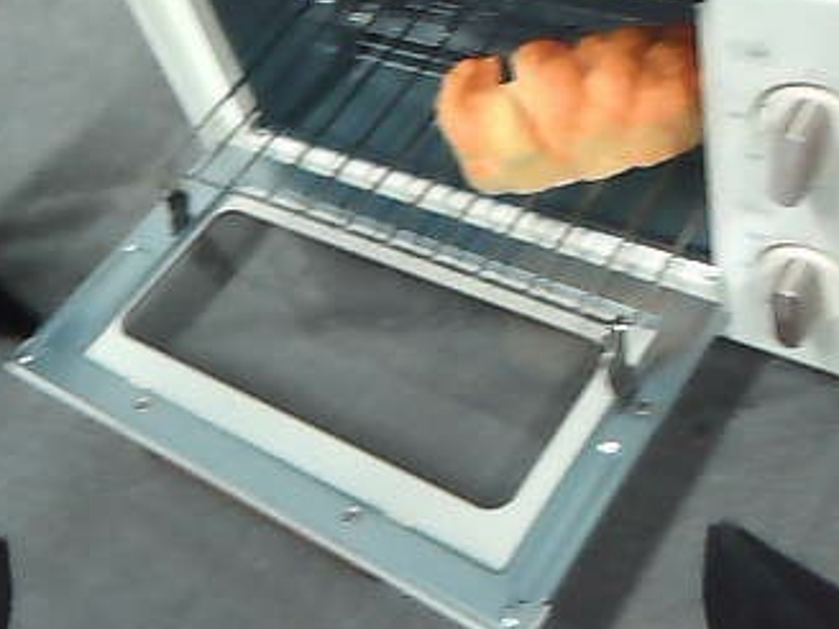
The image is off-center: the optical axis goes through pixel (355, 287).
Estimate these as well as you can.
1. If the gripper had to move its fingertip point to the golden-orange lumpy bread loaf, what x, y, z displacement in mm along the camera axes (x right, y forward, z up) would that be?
(89, 325, 99)
